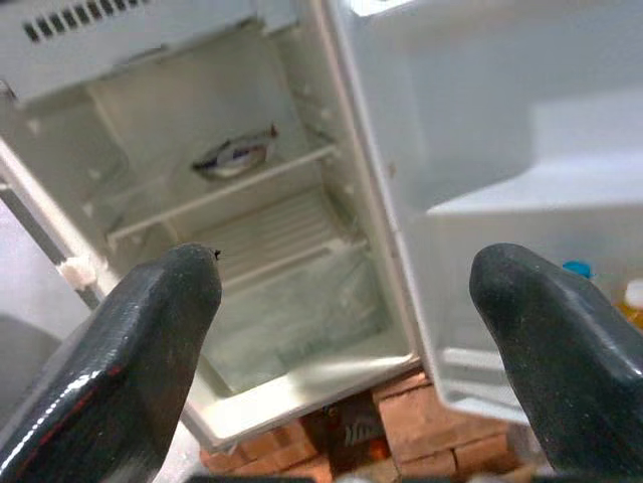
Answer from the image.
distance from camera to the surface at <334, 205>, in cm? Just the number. 80.9
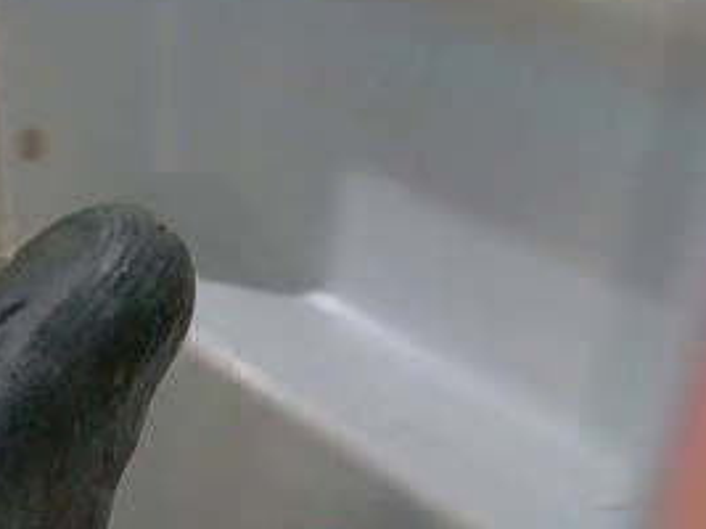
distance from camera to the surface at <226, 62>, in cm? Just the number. 48.0
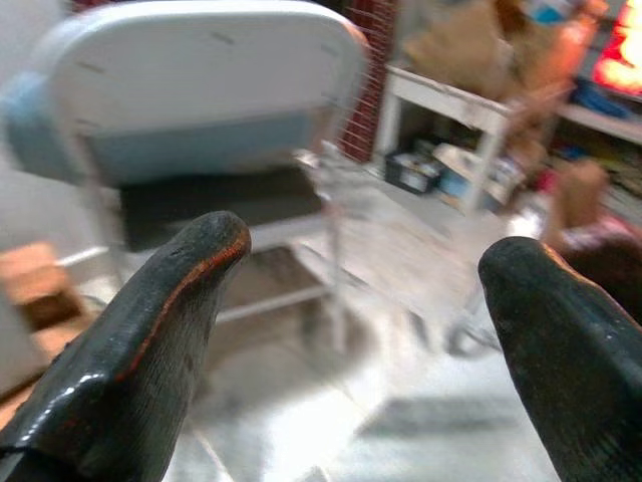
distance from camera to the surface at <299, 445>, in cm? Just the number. 80.8
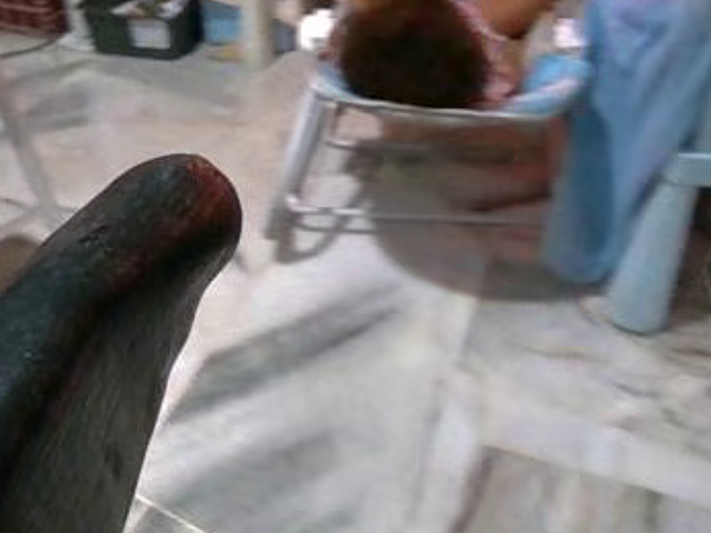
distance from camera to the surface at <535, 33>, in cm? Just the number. 124.4
